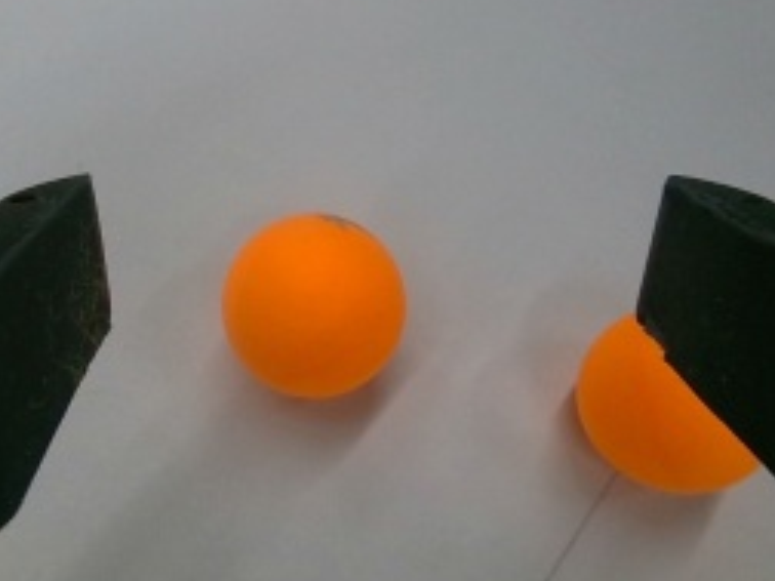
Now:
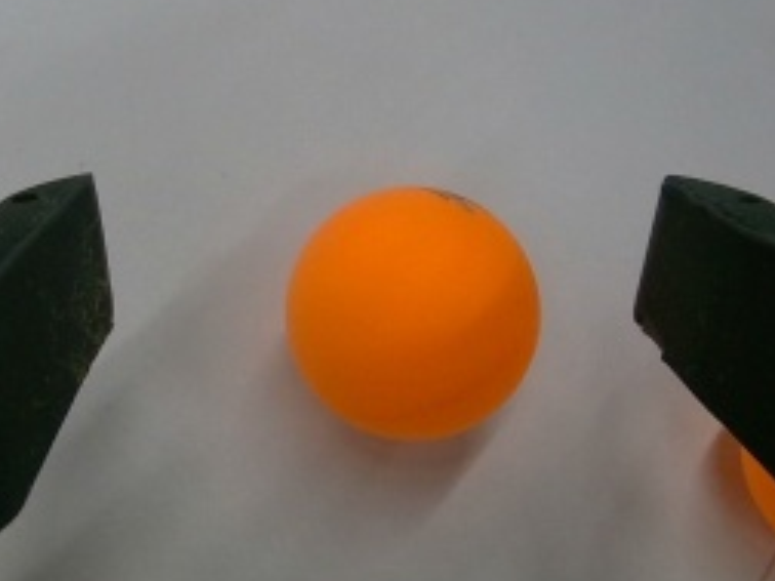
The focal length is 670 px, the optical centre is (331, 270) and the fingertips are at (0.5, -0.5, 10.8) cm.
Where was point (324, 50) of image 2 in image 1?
[263, 109]
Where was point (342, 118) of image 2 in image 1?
[277, 163]
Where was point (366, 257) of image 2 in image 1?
[275, 267]
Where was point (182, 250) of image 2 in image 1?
[150, 271]
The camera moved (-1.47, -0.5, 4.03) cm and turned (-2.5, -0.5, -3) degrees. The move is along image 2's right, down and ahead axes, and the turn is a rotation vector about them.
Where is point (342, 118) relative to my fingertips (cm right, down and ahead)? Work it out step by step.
Match in image 1: (277, 163)
Lens distortion: small
Corrected for the turn = (277, 163) rotated by (2.5, 0.5, 3) degrees = (289, 130)
Shift in x = 289 - 342 = -53 px
Pixels from centre = 289 - 331 = -42 px
Depth = (focal length · move right - pixels from centre · move ahead) / shift = (670 · (-1.47) - (-42) · 4.03) / (-53) = (-984.9 - (-169.26)) / (-53) = -815.64 / (-53) = 15.4 cm
Right of the camera = (x - centre x) · depth / focal length = (342 - 331) · 15.4 / 670 = 0.3 cm
Down from the camera = (y - centre y) · depth / focal length = (118 - 270) · 15.4 / 670 = -3.5 cm
From the fingertips = (right, down, depth) - fingertips = (0.3, -3.5, 15.4) - (0.5, -0.5, 10.8) = (-0.2, -3.0, 4.6) cm
Would the fingertips close on that exact spot? no
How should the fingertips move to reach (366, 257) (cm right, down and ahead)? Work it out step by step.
Match in image 1: (275, 267)
Lens distortion: small
Corrected for the turn = (275, 267) rotated by (2.5, 0.5, 3) degrees = (282, 235)
Shift in x = 282 - 366 = -84 px
Pixels from centre = 282 - 331 = -49 px
Depth = (focal length · move right - pixels from centre · move ahead) / shift = (670 · (-1.47) - (-49) · 4.03) / (-84) = (-984.9 - (-197.47)) / (-84) = -787.43 / (-84) = 9.4 cm
Right of the camera = (x - centre x) · depth / focal length = (366 - 331) · 9.4 / 670 = 0.5 cm
Down from the camera = (y - centre y) · depth / focal length = (257 - 270) · 9.4 / 670 = -0.2 cm
From the fingertips = (right, down, depth) - fingertips = (0.5, -0.2, 9.4) - (0.5, -0.5, 10.8) = (0.0, 0.3, -1.4) cm
Would the fingertips close on that exact spot? yes
